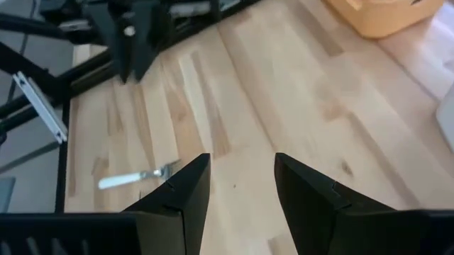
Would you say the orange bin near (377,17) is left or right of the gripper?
right

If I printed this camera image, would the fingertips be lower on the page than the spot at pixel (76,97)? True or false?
true

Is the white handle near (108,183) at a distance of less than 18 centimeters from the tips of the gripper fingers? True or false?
false

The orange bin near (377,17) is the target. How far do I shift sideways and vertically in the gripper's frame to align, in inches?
7.8 inches right, 3.3 inches up

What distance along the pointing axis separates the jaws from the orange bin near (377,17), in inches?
9.8 inches

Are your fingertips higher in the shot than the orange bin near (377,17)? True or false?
false

